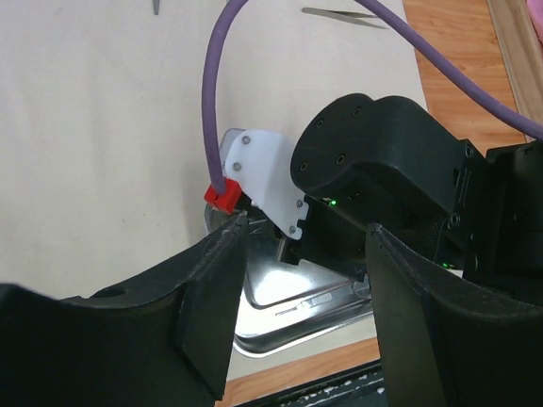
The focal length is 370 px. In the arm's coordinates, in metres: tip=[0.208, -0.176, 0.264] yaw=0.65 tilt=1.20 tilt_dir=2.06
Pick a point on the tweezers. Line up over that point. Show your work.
Tweezers: pixel (346, 16)
Spot straight below the gripper: (216, 267)
Error right in the picture: about 0.140 m
Error up in the picture: about 0.339 m
Picture right, in the arm's axes = (cos(yaw), sin(yaw)) = (cos(0.65), sin(0.65)) = (0.796, 0.605)
Picture up, in the arm's axes = (-sin(yaw), cos(yaw)) = (-0.605, 0.796)
Move = error right * picture right + error up * picture up = 0.140 * (0.796, 0.605) + 0.339 * (-0.605, 0.796) = (-0.094, 0.355) m
Goal = tip + move = (0.208, -0.176) + (-0.094, 0.355) = (0.114, 0.179) m
Distance to move = sqrt((-0.094)^2 + 0.355^2) = 0.367 m
Already lined up (within 0.02 m)? 0.367 >= 0.02, so no
